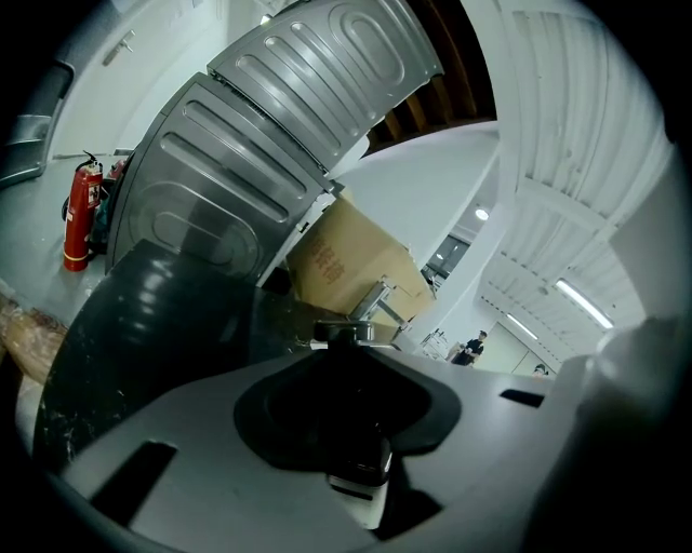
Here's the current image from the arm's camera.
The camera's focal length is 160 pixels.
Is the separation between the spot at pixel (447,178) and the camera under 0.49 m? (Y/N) N
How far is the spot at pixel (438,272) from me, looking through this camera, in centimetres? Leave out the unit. 433
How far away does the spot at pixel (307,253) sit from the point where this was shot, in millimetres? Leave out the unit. 737
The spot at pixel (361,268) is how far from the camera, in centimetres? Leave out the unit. 54
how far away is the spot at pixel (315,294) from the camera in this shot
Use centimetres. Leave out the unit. 61
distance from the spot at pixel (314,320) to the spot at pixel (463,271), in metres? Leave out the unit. 1.81
